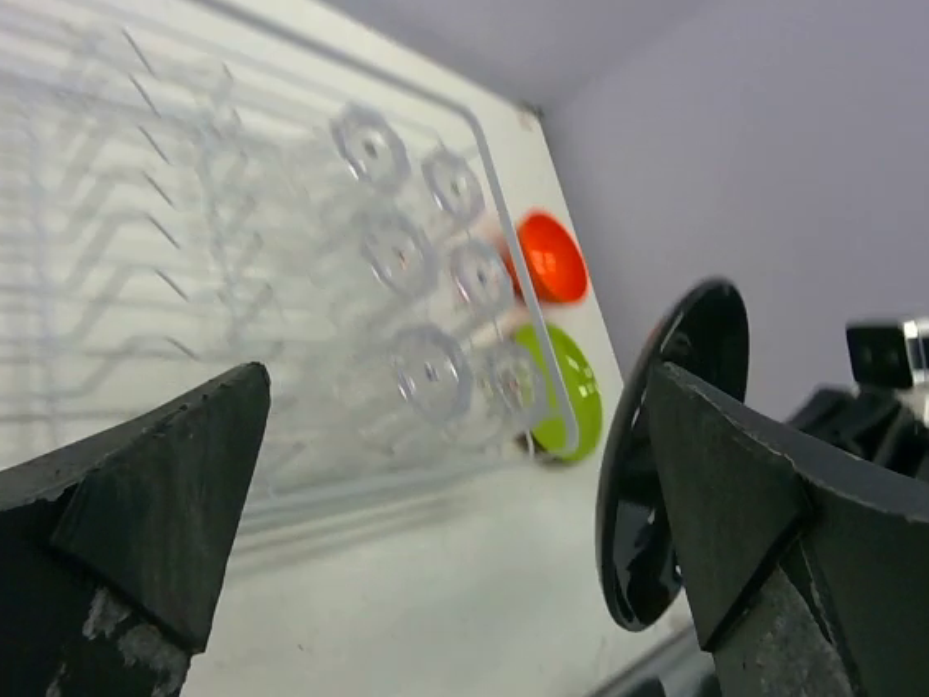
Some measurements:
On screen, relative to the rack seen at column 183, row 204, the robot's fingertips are lower.
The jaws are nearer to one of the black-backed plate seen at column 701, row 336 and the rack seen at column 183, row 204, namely the black-backed plate.
